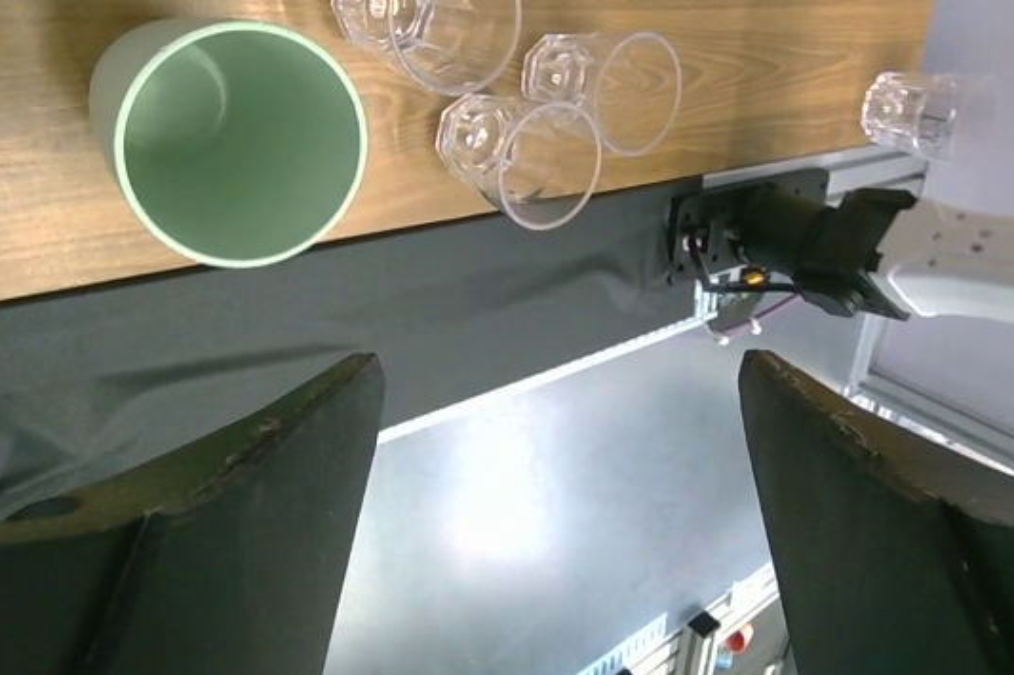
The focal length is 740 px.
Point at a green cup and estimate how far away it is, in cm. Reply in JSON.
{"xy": [238, 141], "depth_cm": 31.6}
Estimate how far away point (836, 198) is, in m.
0.699
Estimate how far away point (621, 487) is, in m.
0.622
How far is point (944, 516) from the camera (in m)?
0.071
